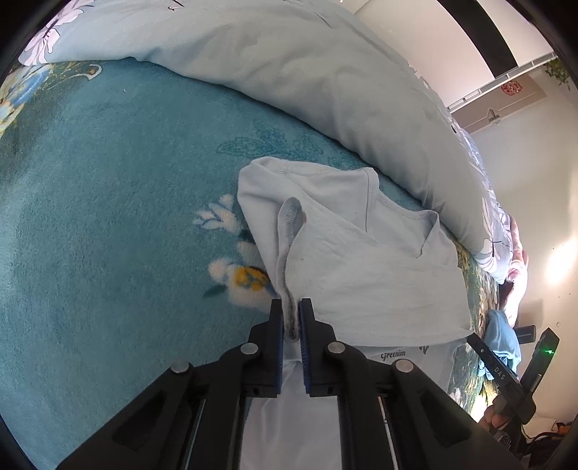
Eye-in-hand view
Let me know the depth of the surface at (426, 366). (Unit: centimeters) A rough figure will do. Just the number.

19

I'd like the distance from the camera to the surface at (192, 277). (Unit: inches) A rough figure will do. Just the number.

5

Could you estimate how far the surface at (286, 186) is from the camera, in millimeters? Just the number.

152

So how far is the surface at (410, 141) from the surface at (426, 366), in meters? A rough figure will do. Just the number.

0.26

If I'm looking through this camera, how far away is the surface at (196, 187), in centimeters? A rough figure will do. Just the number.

13

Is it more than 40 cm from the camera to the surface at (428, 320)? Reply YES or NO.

NO

